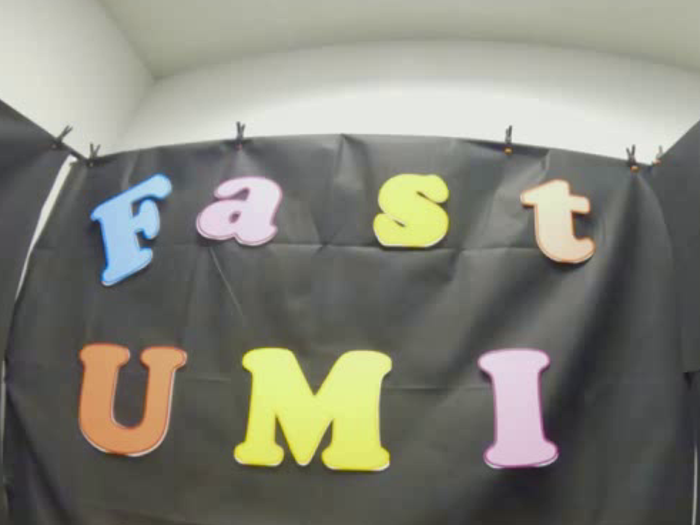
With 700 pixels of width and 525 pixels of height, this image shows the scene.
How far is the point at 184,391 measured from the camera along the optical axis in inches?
40.05

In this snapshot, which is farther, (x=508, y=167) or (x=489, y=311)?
(x=508, y=167)

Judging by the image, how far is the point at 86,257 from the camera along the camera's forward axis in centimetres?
120.6

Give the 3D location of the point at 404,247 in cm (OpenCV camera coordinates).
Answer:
(13.9, -4.5, 119.4)

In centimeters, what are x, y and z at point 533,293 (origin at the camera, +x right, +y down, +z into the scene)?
(44.9, 7.5, 106.5)

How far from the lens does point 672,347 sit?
0.898 m

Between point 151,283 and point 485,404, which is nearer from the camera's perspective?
point 485,404

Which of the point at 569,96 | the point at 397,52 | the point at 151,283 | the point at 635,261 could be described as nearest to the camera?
the point at 635,261

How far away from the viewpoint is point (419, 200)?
1.263 meters

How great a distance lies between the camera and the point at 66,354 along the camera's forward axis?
1009 millimetres

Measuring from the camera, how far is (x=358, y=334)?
1.088 m

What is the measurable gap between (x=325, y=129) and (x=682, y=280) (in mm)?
1177

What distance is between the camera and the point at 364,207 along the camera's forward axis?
1.272 metres

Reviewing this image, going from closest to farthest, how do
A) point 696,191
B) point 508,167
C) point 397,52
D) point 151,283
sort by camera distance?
1. point 696,191
2. point 151,283
3. point 508,167
4. point 397,52

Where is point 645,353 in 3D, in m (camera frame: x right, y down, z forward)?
(0.700, 0.217, 0.910)

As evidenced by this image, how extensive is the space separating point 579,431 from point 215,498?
0.861 meters

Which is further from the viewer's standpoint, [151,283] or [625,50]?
[625,50]

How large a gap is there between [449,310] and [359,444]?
1.375 ft

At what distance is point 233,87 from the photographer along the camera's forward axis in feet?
6.942

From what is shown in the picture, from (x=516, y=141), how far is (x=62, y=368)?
1.482 meters

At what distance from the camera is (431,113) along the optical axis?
1.702 m

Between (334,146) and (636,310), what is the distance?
3.338 feet

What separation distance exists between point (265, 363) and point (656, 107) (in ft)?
6.891
